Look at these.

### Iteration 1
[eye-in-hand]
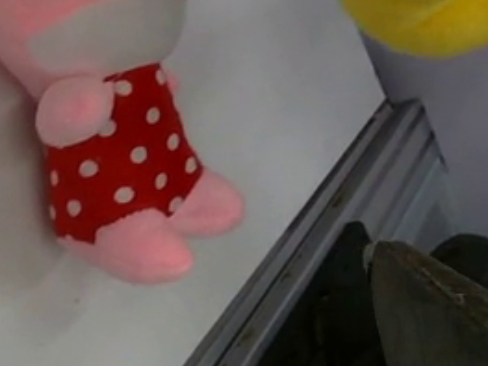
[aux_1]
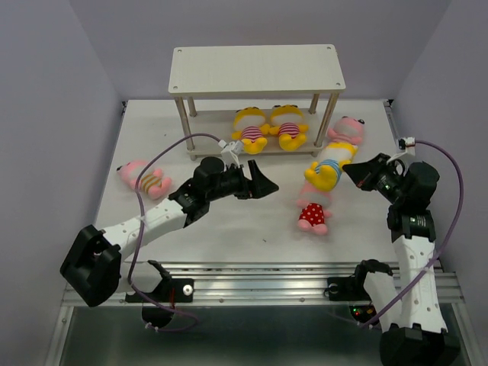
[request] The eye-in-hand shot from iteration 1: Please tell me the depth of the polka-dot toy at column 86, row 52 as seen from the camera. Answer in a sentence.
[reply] Measured from the camera, the polka-dot toy at column 86, row 52 is 12.0 inches away.
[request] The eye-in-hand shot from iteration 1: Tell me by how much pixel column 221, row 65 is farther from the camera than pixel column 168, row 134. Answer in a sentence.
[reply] Along the viewing axis, pixel column 221, row 65 lies beyond pixel column 168, row 134 by 6.2 inches.

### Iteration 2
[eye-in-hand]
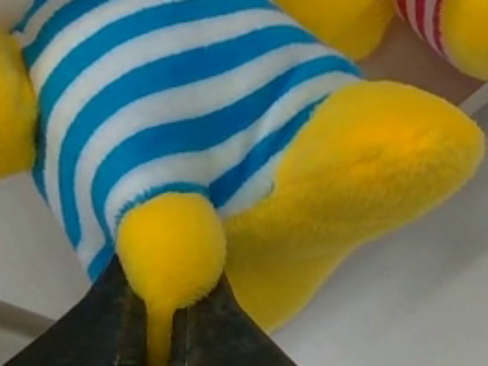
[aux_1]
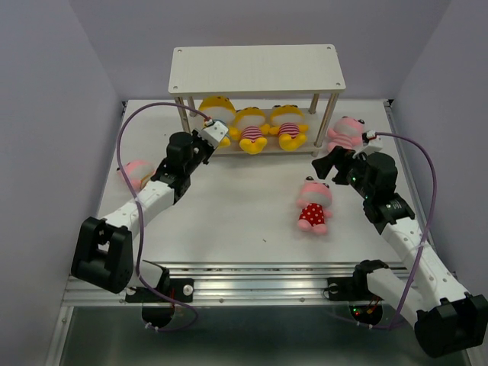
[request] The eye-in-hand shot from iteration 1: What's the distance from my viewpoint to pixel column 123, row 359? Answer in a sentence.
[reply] The estimated depth of pixel column 123, row 359 from the camera is 15.3 inches.

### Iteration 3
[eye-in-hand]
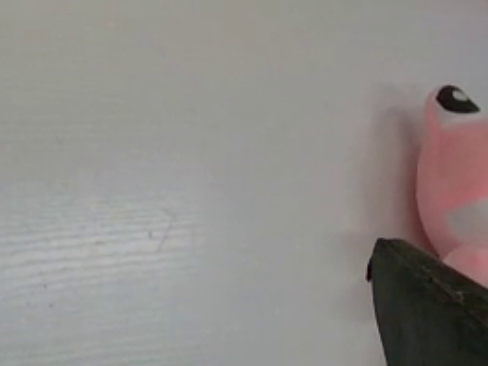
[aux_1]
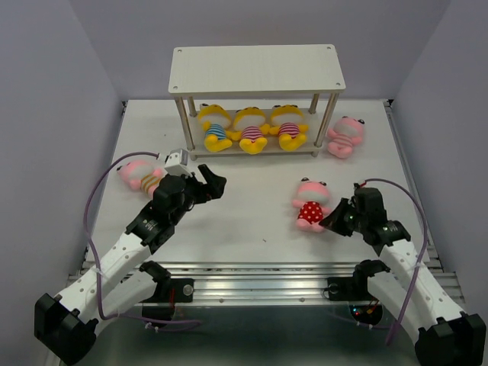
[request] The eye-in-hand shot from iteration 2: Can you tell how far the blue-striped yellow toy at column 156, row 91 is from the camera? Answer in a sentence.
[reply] From where the picture was taken, the blue-striped yellow toy at column 156, row 91 is about 5.1 inches away.
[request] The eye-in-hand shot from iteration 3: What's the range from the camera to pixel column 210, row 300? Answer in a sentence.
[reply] The range from the camera to pixel column 210, row 300 is 14.5 inches.
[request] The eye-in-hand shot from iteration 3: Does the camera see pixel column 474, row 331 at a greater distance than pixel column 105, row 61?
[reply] No.
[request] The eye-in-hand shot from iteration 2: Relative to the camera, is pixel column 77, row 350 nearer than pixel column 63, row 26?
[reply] Yes.
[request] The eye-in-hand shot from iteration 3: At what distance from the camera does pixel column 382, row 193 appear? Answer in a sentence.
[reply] Pixel column 382, row 193 appears at a camera distance of 18.1 inches.
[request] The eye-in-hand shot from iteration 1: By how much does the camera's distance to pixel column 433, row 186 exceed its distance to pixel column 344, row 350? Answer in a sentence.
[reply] Seen from the camera, pixel column 433, row 186 lies further off than pixel column 344, row 350 by about 9.6 inches.
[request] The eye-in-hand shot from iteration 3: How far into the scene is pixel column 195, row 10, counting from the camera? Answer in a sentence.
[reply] The picture puts pixel column 195, row 10 at a depth of 16.1 inches.
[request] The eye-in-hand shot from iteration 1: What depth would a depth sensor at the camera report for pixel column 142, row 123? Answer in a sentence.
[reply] The camera is separated from pixel column 142, row 123 by 13.0 inches.
